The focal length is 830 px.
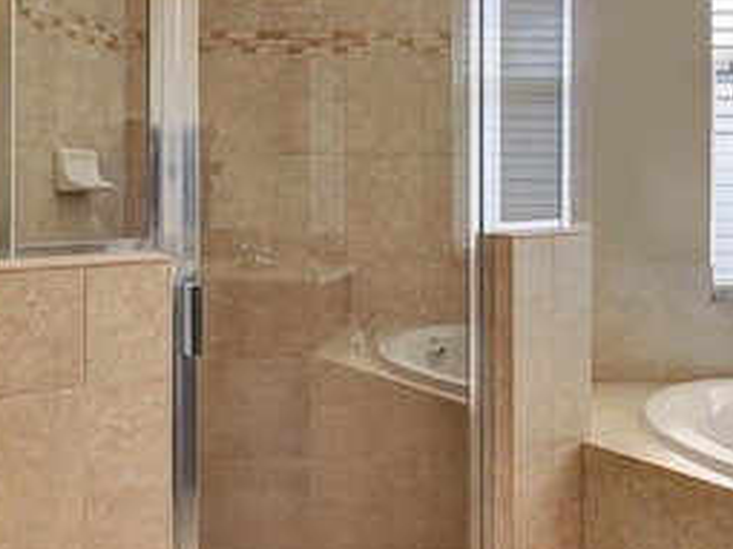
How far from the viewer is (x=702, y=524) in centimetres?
171

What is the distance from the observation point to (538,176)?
197 centimetres

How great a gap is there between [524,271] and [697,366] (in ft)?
2.99

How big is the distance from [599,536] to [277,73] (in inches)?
50.8

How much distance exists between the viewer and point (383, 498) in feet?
6.51

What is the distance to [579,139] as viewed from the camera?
203 centimetres

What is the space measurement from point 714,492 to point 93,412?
1.17 meters

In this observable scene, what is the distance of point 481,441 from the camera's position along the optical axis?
6.45 ft

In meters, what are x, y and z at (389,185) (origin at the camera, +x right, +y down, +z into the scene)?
(0.06, -0.20, 1.90)

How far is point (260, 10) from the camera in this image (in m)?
1.76

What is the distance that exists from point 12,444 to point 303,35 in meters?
0.91

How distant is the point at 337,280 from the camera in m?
1.90

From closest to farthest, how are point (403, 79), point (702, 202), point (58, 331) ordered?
point (58, 331), point (403, 79), point (702, 202)

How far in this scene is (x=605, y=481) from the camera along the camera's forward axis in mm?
1951

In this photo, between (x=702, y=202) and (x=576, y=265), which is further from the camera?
(x=702, y=202)

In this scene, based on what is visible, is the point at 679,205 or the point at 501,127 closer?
the point at 501,127

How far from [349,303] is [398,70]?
53 cm

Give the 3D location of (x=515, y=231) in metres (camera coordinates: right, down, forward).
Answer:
(0.35, -0.10, 1.91)

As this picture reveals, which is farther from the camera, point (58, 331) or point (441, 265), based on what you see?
point (441, 265)

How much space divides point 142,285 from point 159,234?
11cm

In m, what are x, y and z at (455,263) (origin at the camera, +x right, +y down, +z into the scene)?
(0.21, -0.03, 1.93)

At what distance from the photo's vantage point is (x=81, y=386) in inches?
58.9

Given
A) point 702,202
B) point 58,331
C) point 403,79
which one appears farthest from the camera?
point 702,202
